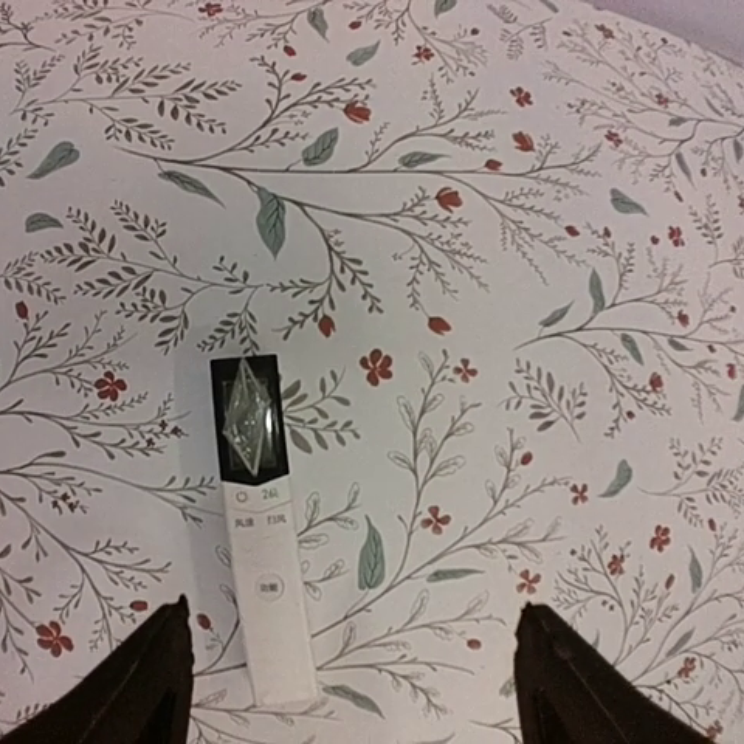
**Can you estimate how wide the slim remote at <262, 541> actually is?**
About 2.7 centimeters across.

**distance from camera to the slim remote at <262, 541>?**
About 20.5 centimeters from the camera.

